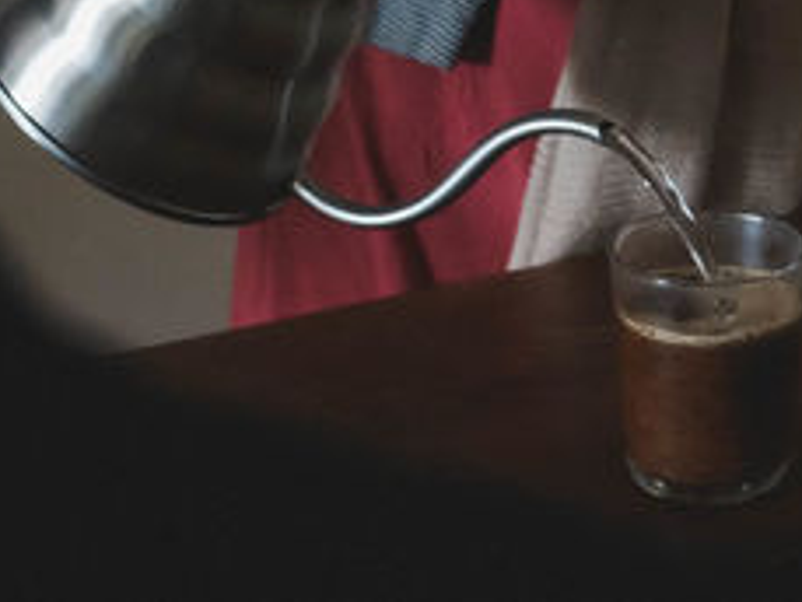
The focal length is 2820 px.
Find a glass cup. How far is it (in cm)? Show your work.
Pixel: (709, 355)
Edge pixels: (705, 502), (716, 215)
Size in the image = sqrt((716 - 705)^2 + (502 - 215)^2) = 287 px
Physical size ≈ 9.4 cm
Depth = focal length * physical size / size in the image = 2820 * 9.4 / 287 = 92.4 cm
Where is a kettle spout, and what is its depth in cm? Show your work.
Pixel: (460, 169)
Edge pixels: (323, 215), (604, 117)
Size in the image = sqrt((604 - 323)^2 + (215 - 117)^2) = 298 px
Physical size ≈ 9.8 cm
Depth = focal length * physical size / size in the image = 2820 * 9.8 / 298 = 92.7 cm
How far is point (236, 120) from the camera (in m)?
0.918
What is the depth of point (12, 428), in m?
0.467
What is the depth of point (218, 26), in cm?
91.1
